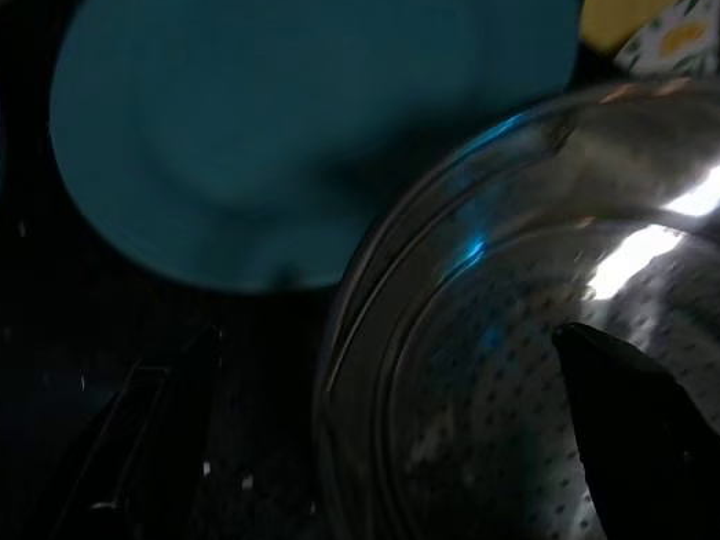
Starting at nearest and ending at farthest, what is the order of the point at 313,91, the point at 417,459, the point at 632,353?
1. the point at 632,353
2. the point at 417,459
3. the point at 313,91

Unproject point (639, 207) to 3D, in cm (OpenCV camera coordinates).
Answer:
(8.8, -2.0, 17.9)

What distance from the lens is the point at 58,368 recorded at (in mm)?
220

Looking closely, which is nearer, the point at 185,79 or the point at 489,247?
the point at 489,247

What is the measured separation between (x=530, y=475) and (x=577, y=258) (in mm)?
70

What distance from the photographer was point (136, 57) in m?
0.266

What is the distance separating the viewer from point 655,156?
169mm

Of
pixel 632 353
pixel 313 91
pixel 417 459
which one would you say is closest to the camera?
pixel 632 353

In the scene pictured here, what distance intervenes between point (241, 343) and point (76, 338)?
7.5cm

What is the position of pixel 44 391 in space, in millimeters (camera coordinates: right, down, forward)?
(-124, 48, 218)

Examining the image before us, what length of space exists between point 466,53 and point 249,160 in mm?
99

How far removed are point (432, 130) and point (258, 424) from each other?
0.128 m

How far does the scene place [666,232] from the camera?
0.181m

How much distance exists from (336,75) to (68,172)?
0.122 meters

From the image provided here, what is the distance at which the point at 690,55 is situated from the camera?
0.227m

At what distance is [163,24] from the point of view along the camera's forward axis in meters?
0.273

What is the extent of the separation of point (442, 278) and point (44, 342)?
6.46 inches

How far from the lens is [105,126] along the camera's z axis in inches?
9.77

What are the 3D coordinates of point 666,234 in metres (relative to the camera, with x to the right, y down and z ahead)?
(0.098, -0.011, 0.182)

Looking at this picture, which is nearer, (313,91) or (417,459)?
(417,459)

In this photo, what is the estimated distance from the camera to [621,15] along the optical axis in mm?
228

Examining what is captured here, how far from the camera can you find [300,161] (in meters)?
0.228
